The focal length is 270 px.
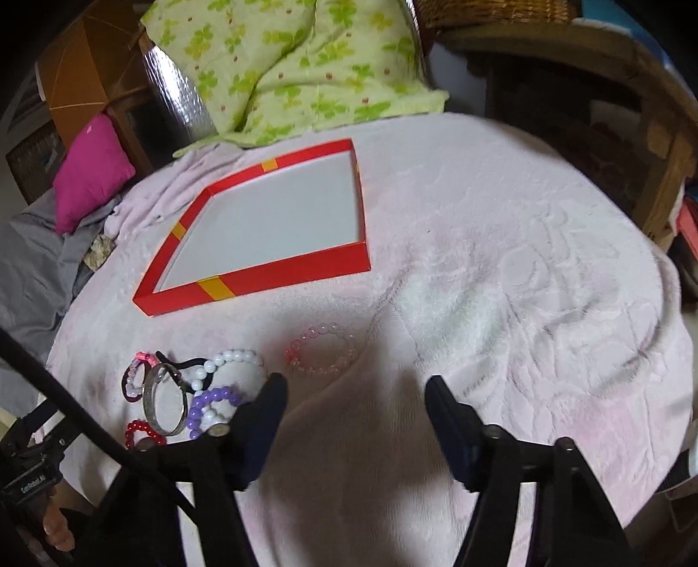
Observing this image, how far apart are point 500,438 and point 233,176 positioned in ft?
1.545

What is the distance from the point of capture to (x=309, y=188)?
313 millimetres

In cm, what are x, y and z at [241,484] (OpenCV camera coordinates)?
(-3.3, 5.1, 6.1)

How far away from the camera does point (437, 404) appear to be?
0.310 feet

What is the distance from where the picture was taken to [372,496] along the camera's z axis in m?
0.121

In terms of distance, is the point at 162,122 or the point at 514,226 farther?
the point at 162,122

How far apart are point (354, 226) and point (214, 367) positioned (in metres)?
0.178

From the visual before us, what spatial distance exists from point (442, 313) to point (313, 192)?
0.221m

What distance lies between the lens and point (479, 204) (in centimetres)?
25.7

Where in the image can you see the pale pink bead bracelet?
(321, 351)

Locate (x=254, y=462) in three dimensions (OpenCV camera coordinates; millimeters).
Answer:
(-31, 48, 69)

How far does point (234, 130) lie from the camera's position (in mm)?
694

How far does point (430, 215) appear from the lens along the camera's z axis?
25.4cm

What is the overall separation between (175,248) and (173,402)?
0.226 metres

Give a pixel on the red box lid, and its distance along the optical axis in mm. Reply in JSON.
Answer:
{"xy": [283, 274], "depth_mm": 210}

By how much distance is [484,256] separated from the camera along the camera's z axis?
8.30 inches

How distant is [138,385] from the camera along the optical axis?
0.616 feet

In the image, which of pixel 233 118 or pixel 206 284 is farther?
pixel 233 118

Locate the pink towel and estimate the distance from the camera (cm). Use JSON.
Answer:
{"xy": [502, 283], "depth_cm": 19.0}

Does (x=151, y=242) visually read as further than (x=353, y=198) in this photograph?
Yes
